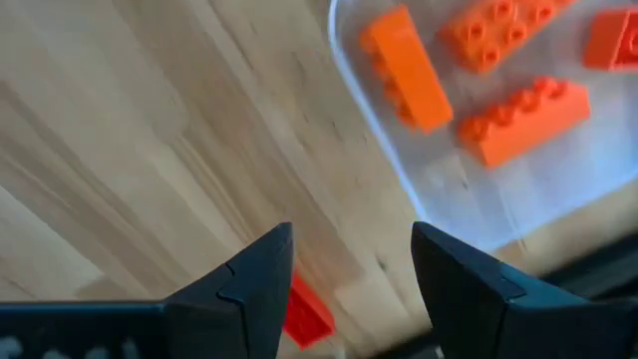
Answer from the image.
The alignment correction needed for the orange-red block at pixel (x=309, y=323) in the gripper's own frame is 2 centimetres left and 14 centimetres down.
The orange block at pixel (x=391, y=41) is located 10 centimetres from the end effector's fingertips.
For the fingertips to be even with the orange-red block at pixel (x=309, y=323), the arm must advance 10 centimetres.
